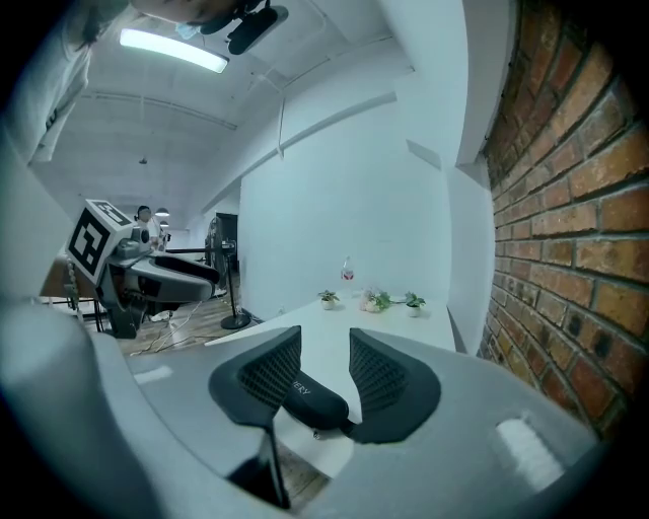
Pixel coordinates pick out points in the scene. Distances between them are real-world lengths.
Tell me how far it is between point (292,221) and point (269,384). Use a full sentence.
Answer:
Measured in 3D, the distance from point (292,221) to point (269,384) is 1399 mm.
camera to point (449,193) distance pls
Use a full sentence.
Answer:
From where the picture was taken, point (449,193) is about 571 mm away.
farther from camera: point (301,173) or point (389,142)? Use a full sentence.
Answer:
In this photo, of point (301,173) and point (389,142), the more distant one is point (301,173).
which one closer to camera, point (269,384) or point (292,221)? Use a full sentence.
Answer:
Depth-wise, of point (269,384) and point (292,221), the nearer is point (269,384).
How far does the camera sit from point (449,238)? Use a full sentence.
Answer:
The distance between the camera and point (449,238) comes out to 605 mm.
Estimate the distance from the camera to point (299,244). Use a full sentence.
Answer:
In camera coordinates, point (299,244) has a depth of 1341 mm.
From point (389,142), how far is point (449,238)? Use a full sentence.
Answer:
The segment joining point (389,142) and point (449,238) has a length of 723 mm.
